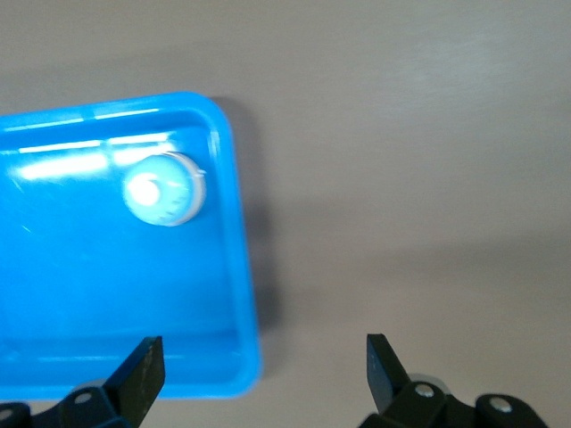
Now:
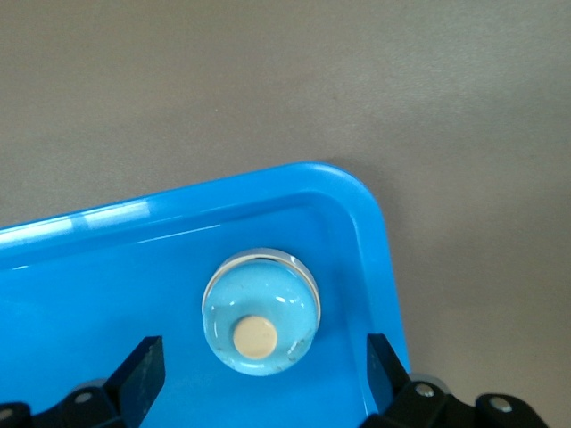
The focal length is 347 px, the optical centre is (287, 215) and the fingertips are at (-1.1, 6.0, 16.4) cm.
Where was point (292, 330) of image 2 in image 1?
[169, 194]
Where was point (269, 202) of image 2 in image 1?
[170, 116]
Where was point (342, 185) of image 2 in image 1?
[208, 108]
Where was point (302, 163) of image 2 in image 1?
[185, 92]
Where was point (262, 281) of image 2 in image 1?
[159, 164]
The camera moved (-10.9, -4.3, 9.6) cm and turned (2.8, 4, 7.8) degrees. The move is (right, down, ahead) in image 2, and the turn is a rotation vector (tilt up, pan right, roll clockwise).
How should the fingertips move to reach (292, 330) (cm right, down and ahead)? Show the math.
Same point in image 1: (169, 194)
Lens distortion: small
With the camera's turn undone = (169, 194) rotated by (-2.8, -4, -7.8) degrees = (141, 229)
Parallax in x = 141 − 292 = -151 px
Pixels from centre = 141 − 287 = -146 px
Depth = (focal length × move right − pixels from centre × move ahead) ÷ parallax = (347 × (-10.9) − (-146) × 9.6) ÷ (-151) = (-3782.3 − (-1401.6)) ÷ (-151) = -2380.7 ÷ (-151) = 15.8 cm
Right of the camera = (x − centre x) × depth ÷ focal length = (292 − 287) × 15.8 ÷ 347 = 0.2 cm
Down from the camera = (y − centre y) × depth ÷ focal length = (330 − 215) × 15.8 ÷ 347 = 5.2 cm
From the fingertips = (right, down, depth) − fingertips = (0.2, 5.2, 15.8) − (-1.1, 6.0, 16.4) = (1.3, -0.8, -0.6) cm
Between the fingers? yes
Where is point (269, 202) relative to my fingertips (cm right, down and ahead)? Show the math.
Same point in image 1: (170, 116)
Lens distortion: small
With the camera's turn undone = (170, 116) rotated by (-2.8, -4, -7.8) degrees = (132, 150)
Parallax in x = 132 − 269 = -137 px
Pixels from centre = 132 − 287 = -155 px
Depth = (focal length × move right − pixels from centre × move ahead) ÷ parallax = (347 × (-10.9) − (-155) × 9.6) ÷ (-137) = (-3782.3 − (-1488)) ÷ (-137) = -2294.3 ÷ (-137) = 16.7 cm
Right of the camera = (x − centre x) × depth ÷ focal length = (269 − 287) × 16.7 ÷ 347 = -0.9 cm
Down from the camera = (y − centre y) × depth ÷ focal length = (202 − 215) × 16.7 ÷ 347 = -0.6 cm
From the fingertips = (right, down, depth) − fingertips = (-0.9, -0.6, 16.7) − (-1.1, 6.0, 16.4) = (0.2, -6.6, 0.3) cm
Between the fingers? no
